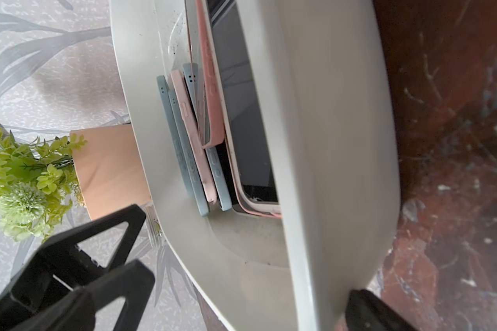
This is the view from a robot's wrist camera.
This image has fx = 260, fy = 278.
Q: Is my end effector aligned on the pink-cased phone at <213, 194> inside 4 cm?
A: no
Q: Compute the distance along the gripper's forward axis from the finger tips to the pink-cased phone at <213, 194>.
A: 16 cm
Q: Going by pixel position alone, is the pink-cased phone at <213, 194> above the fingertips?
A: yes
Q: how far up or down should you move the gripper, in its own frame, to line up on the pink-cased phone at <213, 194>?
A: down 7 cm
